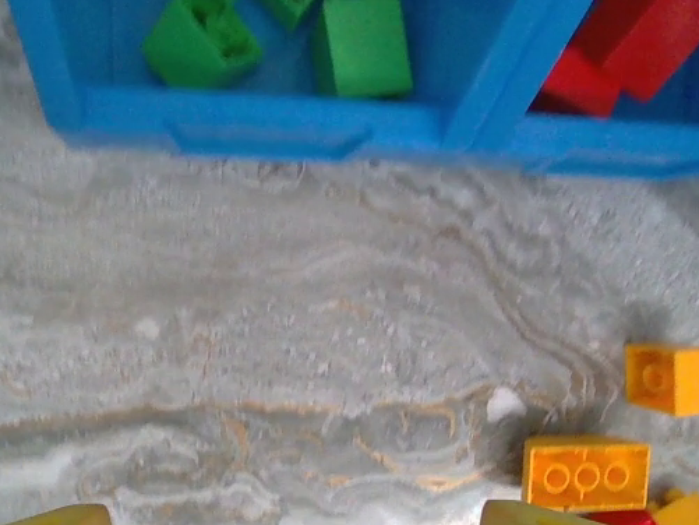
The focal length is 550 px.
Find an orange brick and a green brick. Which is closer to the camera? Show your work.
Orange brick: at (667, 379), depth ≈ 26.0 cm
Green brick: at (360, 55), depth ≈ 21.7 cm
Compare the depths: 21.7 < 26.0
Closer: green brick
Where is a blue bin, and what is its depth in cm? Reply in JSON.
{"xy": [484, 50], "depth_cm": 17.3}
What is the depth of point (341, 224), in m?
0.257
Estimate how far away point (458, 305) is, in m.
0.269
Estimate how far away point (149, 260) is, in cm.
24.6
